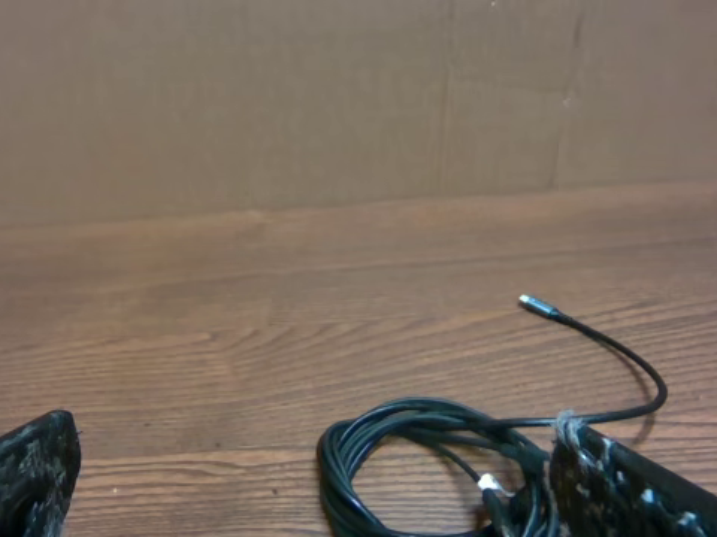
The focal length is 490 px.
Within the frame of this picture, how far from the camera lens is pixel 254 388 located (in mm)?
338

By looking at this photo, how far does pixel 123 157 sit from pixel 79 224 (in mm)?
112

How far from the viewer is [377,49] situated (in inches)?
21.02

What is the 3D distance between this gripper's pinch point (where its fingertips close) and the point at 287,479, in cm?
20.3

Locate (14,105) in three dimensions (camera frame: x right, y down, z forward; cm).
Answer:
(-38.7, -18.4, 51.3)

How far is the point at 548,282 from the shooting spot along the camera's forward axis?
0.45m

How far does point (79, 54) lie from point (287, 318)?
1.224 ft

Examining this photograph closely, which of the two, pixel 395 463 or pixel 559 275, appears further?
pixel 559 275

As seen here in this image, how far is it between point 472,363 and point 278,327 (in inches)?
6.13

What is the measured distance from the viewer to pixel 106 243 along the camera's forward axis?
54.2 centimetres

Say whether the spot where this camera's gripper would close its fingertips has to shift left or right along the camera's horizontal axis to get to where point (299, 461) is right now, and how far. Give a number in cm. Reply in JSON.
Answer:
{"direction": "left", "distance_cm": 2.7}

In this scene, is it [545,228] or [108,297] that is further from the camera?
[545,228]

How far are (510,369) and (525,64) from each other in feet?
1.24

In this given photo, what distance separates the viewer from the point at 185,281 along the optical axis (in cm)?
46.5

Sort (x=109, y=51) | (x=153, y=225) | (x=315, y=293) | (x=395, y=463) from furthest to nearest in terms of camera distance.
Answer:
(x=153, y=225) > (x=109, y=51) > (x=315, y=293) > (x=395, y=463)

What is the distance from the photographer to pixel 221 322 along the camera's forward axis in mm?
405

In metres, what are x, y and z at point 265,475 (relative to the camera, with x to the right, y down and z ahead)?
(-0.055, 0.120, 0.278)

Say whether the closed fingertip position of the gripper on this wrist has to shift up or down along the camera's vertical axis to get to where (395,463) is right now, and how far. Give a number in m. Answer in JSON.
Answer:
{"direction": "down", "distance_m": 0.080}

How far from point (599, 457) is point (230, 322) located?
0.35m

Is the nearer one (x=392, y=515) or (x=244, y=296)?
(x=392, y=515)

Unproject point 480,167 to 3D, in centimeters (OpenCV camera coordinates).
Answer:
(14.9, -12.5, 61.3)

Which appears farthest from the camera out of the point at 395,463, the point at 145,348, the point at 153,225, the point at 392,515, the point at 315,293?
the point at 153,225

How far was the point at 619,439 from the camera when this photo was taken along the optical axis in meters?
0.30

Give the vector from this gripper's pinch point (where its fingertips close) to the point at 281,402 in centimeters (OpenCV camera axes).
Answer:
(-4.4, 5.7, 23.2)

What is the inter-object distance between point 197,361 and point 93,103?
35.0 cm

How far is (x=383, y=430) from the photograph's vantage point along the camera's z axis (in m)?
0.29

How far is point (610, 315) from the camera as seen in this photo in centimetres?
40.2
